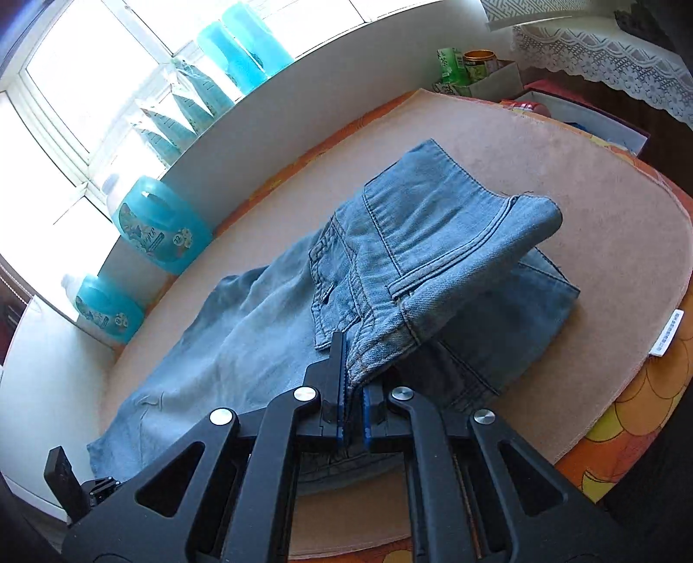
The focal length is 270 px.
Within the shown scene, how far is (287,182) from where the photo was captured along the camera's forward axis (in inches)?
18.30

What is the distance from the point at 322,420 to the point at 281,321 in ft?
0.517

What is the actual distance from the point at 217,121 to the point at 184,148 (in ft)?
0.638

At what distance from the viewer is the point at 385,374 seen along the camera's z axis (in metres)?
0.095

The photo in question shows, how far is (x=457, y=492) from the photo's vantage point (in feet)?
0.134

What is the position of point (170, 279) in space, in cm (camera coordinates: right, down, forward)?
(-44.3, 0.5, 56.5)

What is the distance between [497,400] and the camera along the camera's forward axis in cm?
12.3

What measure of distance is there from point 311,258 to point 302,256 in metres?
0.016

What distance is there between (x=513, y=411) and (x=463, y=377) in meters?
0.038

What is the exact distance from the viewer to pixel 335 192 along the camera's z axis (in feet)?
1.137

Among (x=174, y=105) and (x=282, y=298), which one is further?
(x=174, y=105)

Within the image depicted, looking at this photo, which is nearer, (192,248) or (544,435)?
(544,435)

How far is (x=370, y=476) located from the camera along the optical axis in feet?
0.403

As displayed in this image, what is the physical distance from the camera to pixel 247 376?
0.191 meters

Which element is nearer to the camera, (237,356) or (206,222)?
(237,356)

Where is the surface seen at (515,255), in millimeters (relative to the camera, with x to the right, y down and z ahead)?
(73, -9, 100)

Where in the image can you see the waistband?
(433,277)

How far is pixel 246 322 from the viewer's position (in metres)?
0.235
